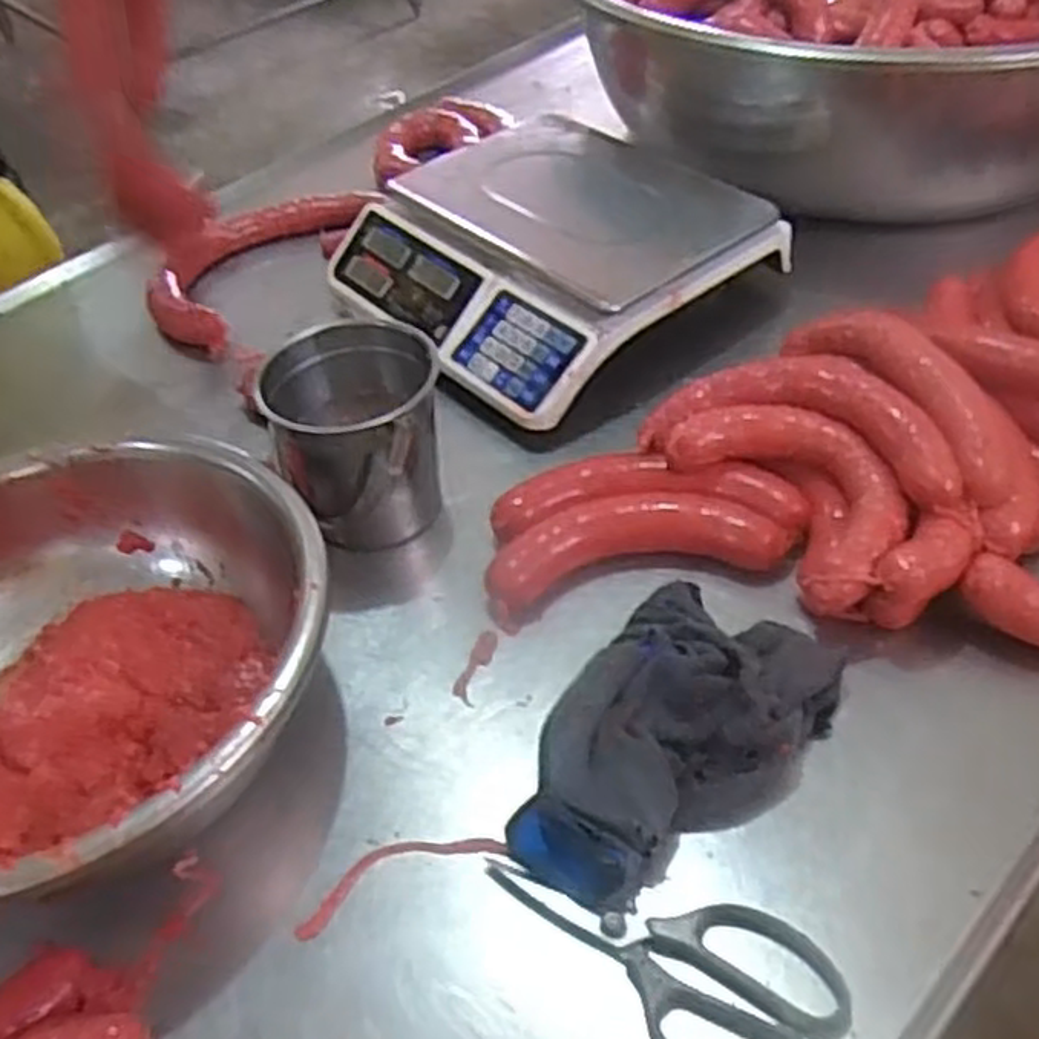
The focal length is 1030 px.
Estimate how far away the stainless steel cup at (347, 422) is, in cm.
79.0
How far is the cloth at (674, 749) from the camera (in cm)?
63.4
